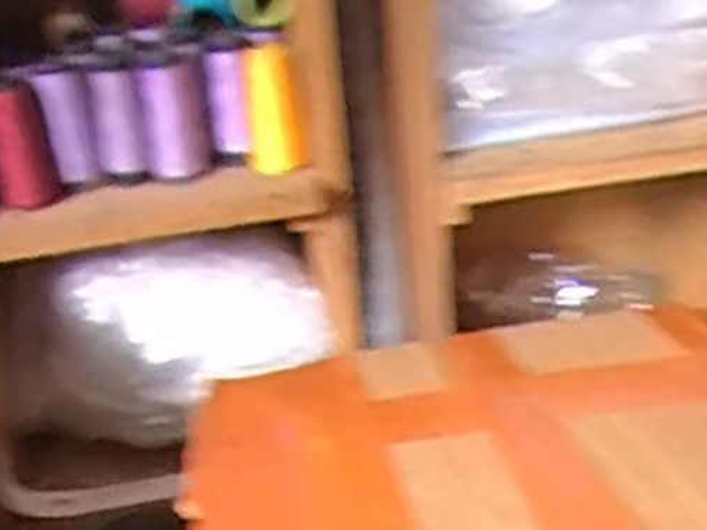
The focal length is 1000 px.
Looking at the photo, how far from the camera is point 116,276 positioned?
2.897ft

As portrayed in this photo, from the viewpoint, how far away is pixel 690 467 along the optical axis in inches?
21.34

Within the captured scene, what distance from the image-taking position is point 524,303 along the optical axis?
1.133 meters

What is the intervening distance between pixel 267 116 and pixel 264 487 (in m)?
0.390

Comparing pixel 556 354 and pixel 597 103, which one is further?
pixel 597 103

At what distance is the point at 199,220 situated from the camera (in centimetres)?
83.9

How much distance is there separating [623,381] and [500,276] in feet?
1.580

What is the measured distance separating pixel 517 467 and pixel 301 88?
42.1cm

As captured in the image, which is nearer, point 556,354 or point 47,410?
point 556,354

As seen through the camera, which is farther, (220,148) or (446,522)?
(220,148)

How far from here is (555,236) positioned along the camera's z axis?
3.798ft

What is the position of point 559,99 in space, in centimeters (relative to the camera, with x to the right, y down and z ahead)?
(17.7, -14.3, 86.6)

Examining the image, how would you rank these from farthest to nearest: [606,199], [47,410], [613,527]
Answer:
[606,199] → [47,410] → [613,527]

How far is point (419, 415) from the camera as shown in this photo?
68.1 cm

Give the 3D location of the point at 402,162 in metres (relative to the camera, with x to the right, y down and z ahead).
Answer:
(0.045, -0.094, 0.920)

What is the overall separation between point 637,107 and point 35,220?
1.755 ft

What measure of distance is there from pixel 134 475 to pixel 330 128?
405mm

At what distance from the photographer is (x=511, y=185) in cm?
86.4

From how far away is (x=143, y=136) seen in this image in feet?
2.915

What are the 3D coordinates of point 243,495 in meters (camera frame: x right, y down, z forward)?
(-0.065, 0.136, 0.587)

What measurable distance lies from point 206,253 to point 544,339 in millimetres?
337

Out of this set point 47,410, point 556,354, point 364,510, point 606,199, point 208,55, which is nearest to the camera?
point 364,510

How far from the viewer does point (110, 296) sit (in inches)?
35.20
